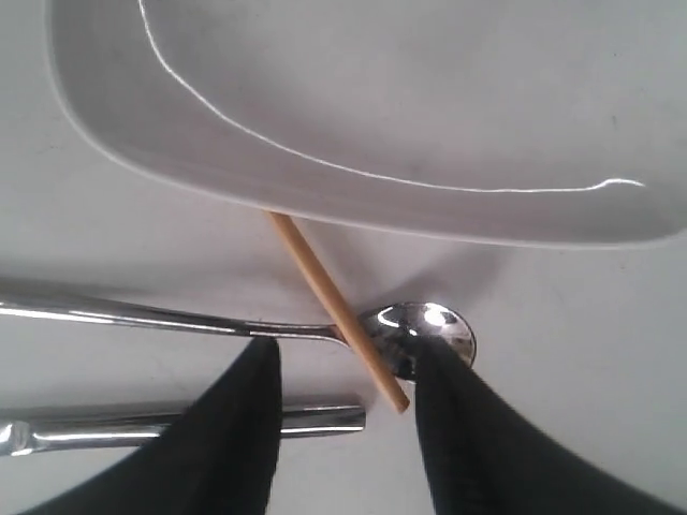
Which direction, as seen by the camera, would carry the wooden chopstick @ (320, 283) toward the spoon handle @ (54, 306) rather than away from it: right or left?
[a] left
[b] right
[a] left
If you number the objects in this photo along a horizontal line so that the spoon handle @ (54, 306) gets a smaller number than the wooden chopstick @ (320, 283), do you start counting from the right or left?
[a] right
[b] left
[b] left
If the image were cropped to keep only x < width / 2, would the part of the plate @ (523, 122) be cut out?
[a] yes
[b] no
[a] yes
